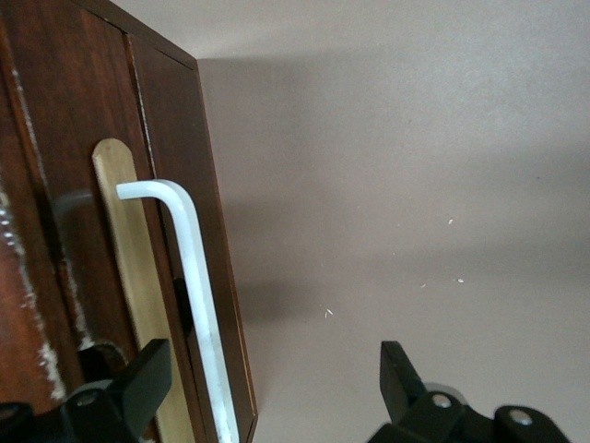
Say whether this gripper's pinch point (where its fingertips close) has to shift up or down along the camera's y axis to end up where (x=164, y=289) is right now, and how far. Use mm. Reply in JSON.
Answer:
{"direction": "up", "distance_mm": 26}

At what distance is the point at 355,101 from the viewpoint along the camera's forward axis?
29.3 cm

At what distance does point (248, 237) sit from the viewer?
1.069 ft

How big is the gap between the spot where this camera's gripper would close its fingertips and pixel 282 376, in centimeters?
20.8

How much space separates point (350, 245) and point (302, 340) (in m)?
0.10

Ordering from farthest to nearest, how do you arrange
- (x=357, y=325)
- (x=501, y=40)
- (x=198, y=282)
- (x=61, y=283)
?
(x=357, y=325), (x=501, y=40), (x=198, y=282), (x=61, y=283)

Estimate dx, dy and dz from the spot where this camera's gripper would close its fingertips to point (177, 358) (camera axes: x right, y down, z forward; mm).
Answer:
(-59, 14, 41)

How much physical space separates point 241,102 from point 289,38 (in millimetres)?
64

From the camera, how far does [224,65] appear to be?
0.30m

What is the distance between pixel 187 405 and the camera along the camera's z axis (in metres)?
0.21

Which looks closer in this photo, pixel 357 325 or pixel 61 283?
pixel 61 283

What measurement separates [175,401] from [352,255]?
185 millimetres

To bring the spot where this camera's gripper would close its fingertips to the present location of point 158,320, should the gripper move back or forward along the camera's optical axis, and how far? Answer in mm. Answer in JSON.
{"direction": "forward", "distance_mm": 23}

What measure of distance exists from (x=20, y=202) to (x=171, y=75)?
0.525 feet

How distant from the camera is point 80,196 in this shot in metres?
0.14

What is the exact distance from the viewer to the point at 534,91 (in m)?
0.28

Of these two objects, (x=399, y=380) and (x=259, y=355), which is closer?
(x=399, y=380)

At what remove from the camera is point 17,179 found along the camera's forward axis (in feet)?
0.38

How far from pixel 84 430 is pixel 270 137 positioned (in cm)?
25.0

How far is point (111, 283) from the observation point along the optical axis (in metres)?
0.16

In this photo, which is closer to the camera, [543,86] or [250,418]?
[543,86]

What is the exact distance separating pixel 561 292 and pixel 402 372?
0.27 meters

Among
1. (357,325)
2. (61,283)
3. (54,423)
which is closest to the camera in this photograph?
(54,423)

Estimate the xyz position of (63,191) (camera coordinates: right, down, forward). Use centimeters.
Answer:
(-8.8, -1.3, 13.3)

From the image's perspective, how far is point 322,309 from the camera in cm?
33.4

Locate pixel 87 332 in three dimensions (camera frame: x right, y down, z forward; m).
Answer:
(-0.082, 0.042, 0.138)

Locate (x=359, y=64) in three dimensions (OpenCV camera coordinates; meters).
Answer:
(0.050, -0.130, 0.286)
